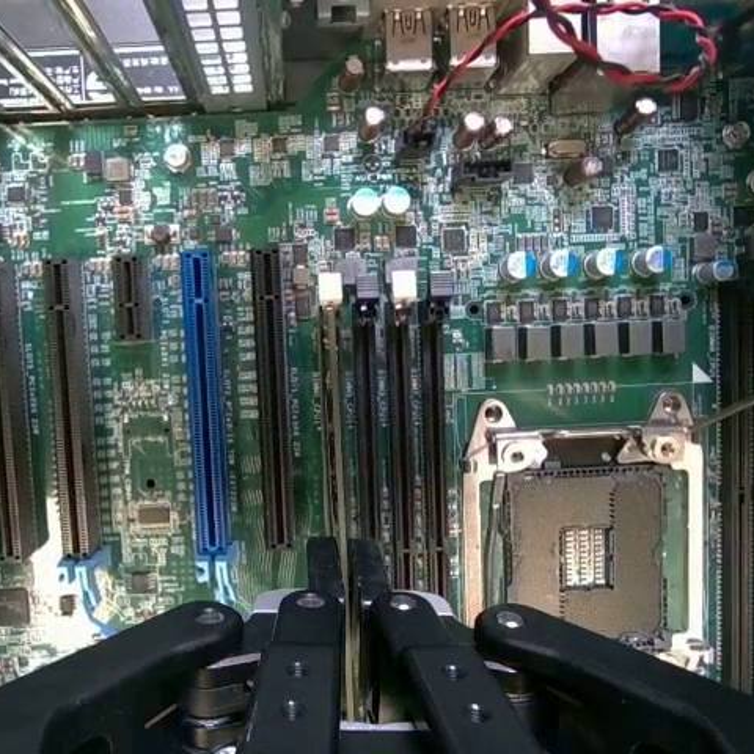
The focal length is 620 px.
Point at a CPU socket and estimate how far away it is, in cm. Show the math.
Location: (588, 549)
Edges: (462, 535), (706, 527)
Apparent size = sqrt((706 - 462)**2 + (535 - 527)**2) = 244 px
Actual size ~ 7.9 cm
Depth = focal length * actual size / apparent size = 620 * 7.9 / 244 = 20.1 cm
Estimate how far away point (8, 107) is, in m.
0.182
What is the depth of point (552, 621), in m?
0.102
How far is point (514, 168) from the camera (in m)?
0.188
